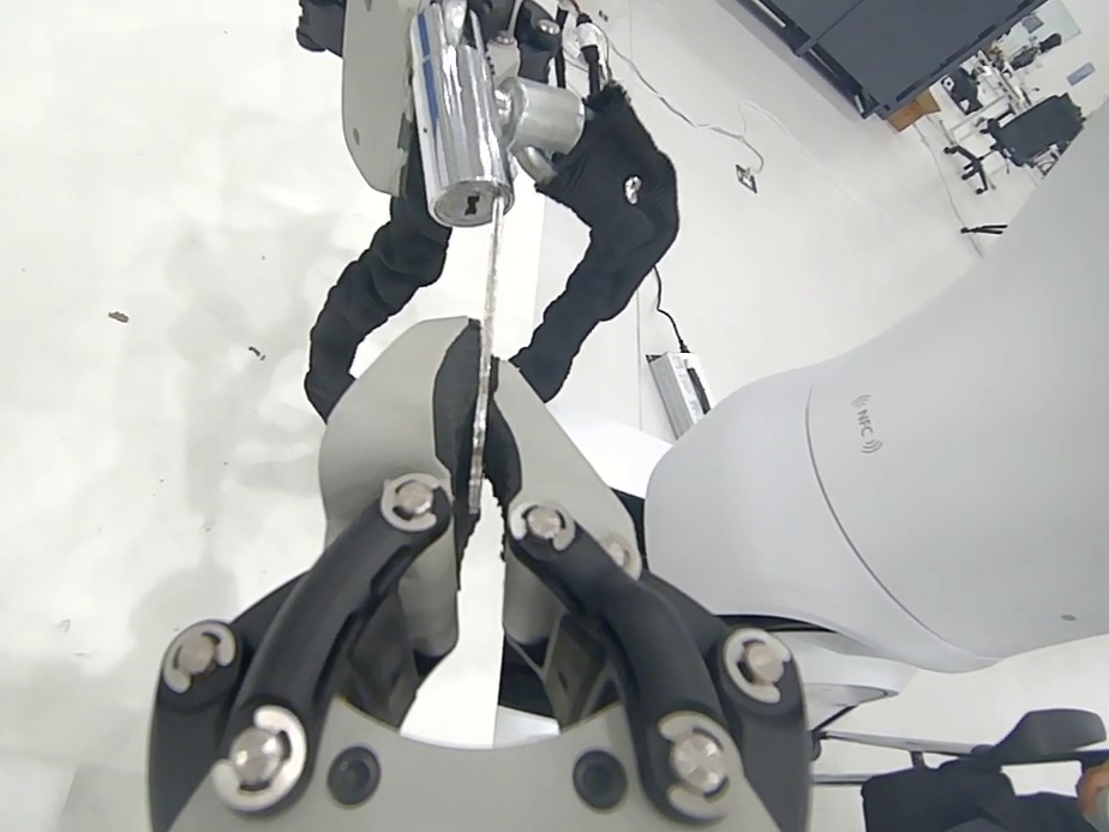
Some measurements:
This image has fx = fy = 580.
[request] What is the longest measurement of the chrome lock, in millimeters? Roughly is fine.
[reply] 52 mm
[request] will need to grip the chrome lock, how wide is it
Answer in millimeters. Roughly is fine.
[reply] 19 mm
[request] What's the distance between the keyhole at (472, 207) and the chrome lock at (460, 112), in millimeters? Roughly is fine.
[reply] 20 mm
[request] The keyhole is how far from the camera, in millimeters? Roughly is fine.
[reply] 129 mm
